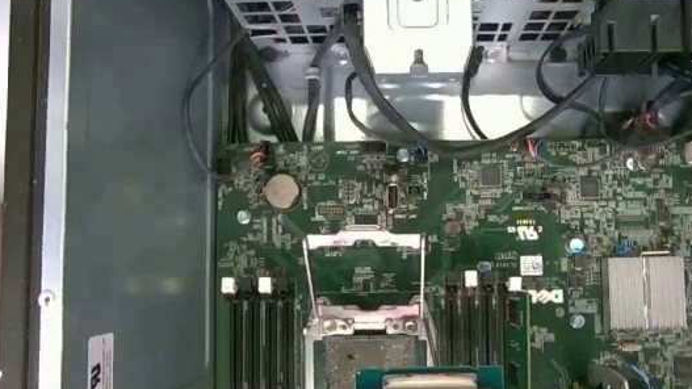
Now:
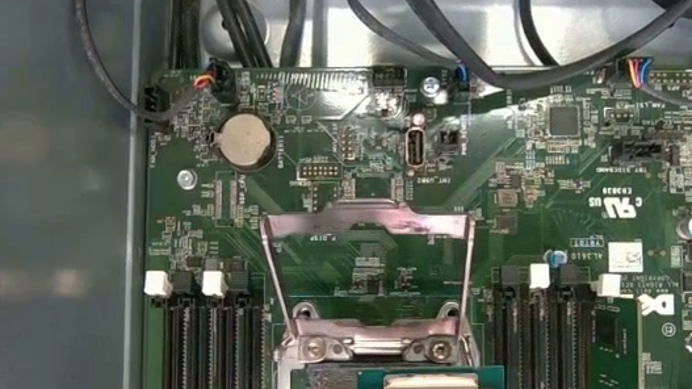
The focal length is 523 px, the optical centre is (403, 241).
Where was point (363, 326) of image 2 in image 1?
[360, 310]
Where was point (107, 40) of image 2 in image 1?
[195, 131]
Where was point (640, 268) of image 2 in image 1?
[540, 272]
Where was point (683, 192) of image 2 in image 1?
[569, 222]
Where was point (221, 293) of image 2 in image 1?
[270, 291]
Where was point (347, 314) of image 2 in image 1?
[350, 302]
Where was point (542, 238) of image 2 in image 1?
[477, 253]
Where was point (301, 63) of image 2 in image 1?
[316, 136]
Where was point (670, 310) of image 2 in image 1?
[560, 300]
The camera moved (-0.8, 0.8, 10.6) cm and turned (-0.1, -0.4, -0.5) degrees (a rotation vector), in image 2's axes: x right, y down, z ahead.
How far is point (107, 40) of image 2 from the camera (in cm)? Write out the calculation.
In image 1: (195, 131)
Lens distortion: small
With the camera's turn undone = (195, 131) rotated by (0.1, 0.4, 0.5) degrees = (200, 129)
Disparity in x = 200 − 107 = 93 px
Pixels from centre = 200 − 403 = -203 px
Depth = (focal length × move right − pixels from centre × move ahead) / disparity = (523 × (-0.8) − (-203) × 10.6) / 93 = (-418.4 − (-2151.8)) / 93 = 1733.4 / 93 = 18.6 cm
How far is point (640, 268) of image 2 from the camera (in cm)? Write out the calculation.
In image 1: (540, 272)
Lens distortion: small
With the camera's turn undone = (540, 272) rotated by (0.1, 0.4, 0.5) degrees = (544, 272)
Disparity in x = 544 − 640 = -96 px
Pixels from centre = 544 − 403 = 141 px
Depth = (focal length × move right − pixels from centre × move ahead) / disparity = (523 × (-0.8) − 141 × 10.6) / (-96) = (-418.4 − 1494.6) / (-96) = -1913 / (-96) = 19.9 cm
